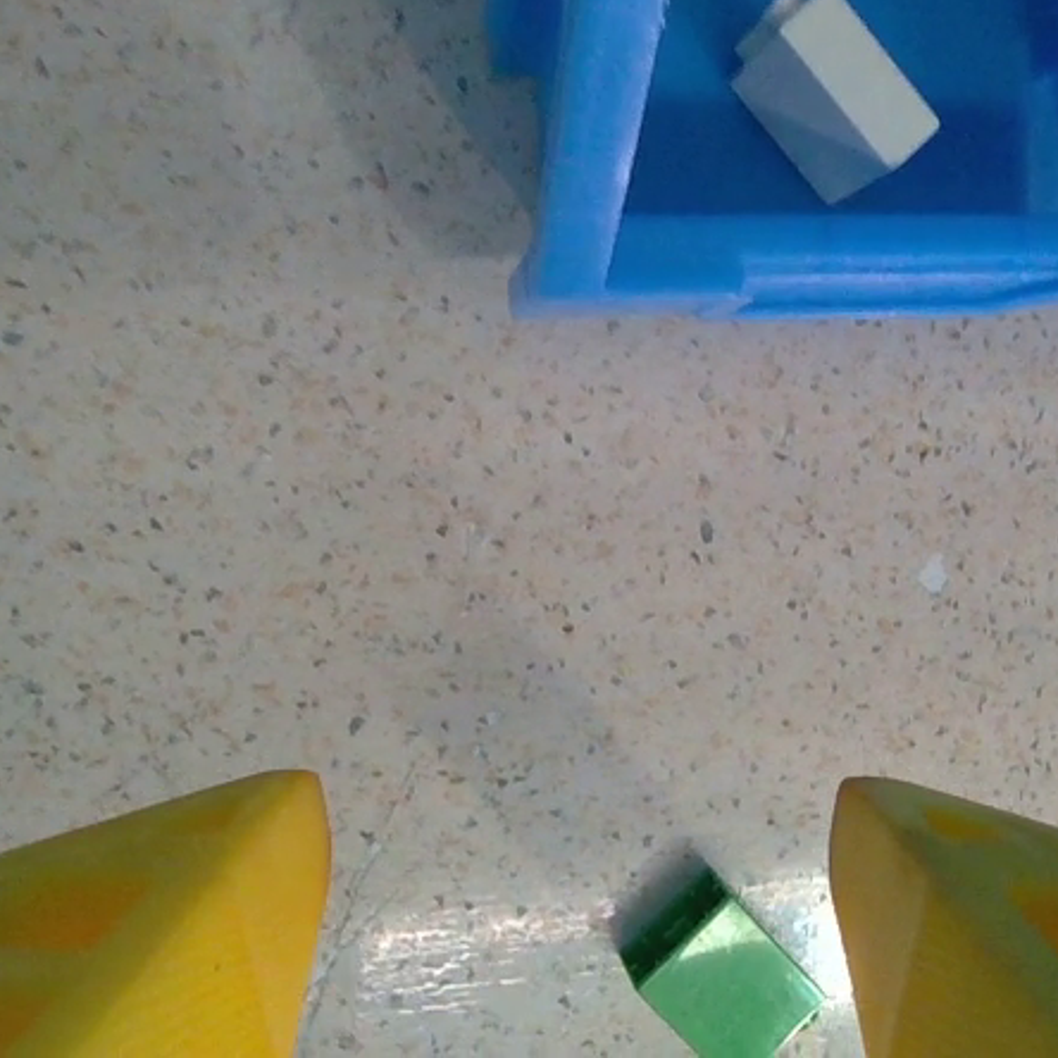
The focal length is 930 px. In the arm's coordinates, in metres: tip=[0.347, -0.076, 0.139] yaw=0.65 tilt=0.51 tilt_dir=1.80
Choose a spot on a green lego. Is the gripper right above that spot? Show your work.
Green lego: pixel (732, 992)
Where the gripper would land: (460, 623)
Offset right in the image ≈ 0.064 m
Offset up in the image ≈ -0.088 m
Image right, in the arm's axes = (cos(yaw), sin(yaw)) = (cos(0.65), sin(0.65)) = (0.796, 0.605)
Image up, in the arm's axes = (-sin(yaw), cos(yaw)) = (-0.605, 0.796)
Move = offset right × image right + offset up × image up = 0.064 × (0.796, 0.605) + (-0.088) × (-0.605, 0.796) = (0.104, -0.031) m
New position = tip + move = (0.347, -0.076) + (0.104, -0.031) = (0.451, -0.107) m
Distance to move = √(0.104² + (-0.031)²) = 0.109 m
Lined up (within 0.02 m)? 0.109 ≥ 0.02, so no
